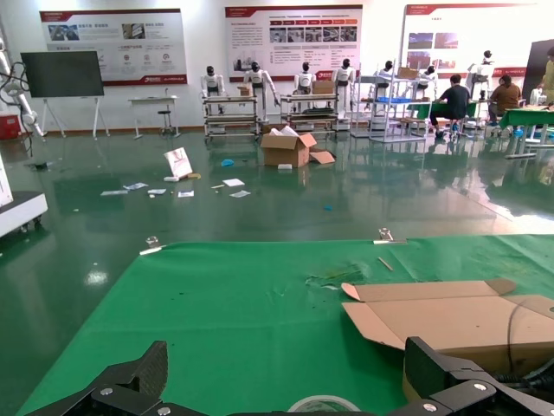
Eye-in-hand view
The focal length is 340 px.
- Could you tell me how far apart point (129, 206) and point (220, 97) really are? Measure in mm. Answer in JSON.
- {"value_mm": 2936}
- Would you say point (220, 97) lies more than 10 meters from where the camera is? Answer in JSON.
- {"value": false}
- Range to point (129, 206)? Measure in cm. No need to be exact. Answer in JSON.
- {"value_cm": 310}
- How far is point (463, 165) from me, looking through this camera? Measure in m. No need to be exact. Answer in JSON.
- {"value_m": 4.30}
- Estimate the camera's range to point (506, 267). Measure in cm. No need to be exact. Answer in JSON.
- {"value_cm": 72}
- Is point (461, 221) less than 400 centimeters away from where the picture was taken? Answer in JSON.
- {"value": true}
